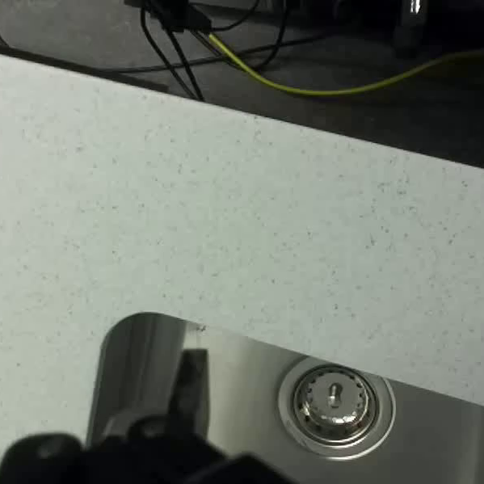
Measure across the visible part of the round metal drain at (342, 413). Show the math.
True size ≈ 11.6 cm
Endpoints: (279, 396), (389, 427)
Size in pixels = √((389 - 279)² + (427 - 396)²) = 114 px
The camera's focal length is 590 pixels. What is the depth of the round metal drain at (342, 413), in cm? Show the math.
Depth = focal length · true size / size in pixels = 590 · 11.6 / 114 = 60.0 cm
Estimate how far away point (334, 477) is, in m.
0.620
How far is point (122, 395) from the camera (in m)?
0.582
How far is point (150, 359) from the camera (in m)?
0.594
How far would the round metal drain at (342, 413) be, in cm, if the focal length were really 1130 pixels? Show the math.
Depth = focal length · true size / size in pixels = 1130 · 11.6 / 114 = 115.0 cm
